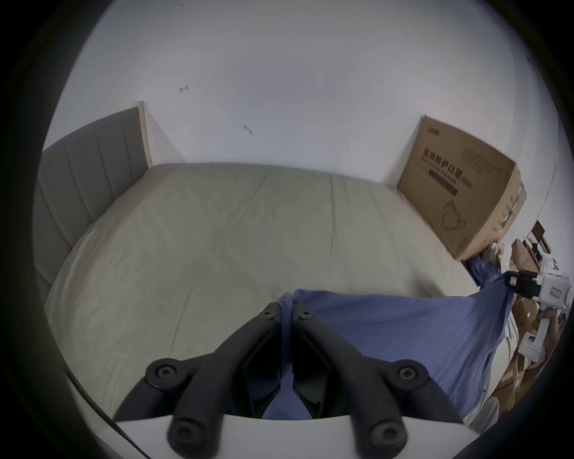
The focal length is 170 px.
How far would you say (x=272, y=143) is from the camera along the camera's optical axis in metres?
0.765

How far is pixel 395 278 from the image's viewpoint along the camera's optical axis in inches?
15.12

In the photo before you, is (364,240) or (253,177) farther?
(253,177)

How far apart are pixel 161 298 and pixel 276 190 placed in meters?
0.509

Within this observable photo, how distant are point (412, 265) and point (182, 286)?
2.021ft

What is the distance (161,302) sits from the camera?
0.257 m

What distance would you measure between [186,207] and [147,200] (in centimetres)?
19.7

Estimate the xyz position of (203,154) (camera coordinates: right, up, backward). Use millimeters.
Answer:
(-445, 399, -767)

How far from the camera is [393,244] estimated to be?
0.487m

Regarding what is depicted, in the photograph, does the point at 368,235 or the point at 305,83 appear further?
the point at 305,83

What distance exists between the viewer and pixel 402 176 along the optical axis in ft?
2.852

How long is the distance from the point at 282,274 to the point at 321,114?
0.734 meters

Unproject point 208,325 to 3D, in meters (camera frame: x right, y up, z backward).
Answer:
(-0.141, -0.171, -0.252)

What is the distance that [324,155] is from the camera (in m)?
0.816

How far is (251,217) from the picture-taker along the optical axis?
0.484 metres

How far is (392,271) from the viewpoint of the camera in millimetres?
400

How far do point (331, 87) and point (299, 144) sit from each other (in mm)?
331

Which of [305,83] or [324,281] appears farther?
[305,83]

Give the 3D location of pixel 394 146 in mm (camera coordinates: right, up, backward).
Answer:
(610, 477, -765)

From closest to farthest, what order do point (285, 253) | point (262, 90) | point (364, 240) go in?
point (285, 253)
point (364, 240)
point (262, 90)

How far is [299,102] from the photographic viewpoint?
24.85 inches

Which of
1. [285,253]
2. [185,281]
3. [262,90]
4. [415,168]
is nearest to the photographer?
[185,281]

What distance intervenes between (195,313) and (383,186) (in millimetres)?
1038
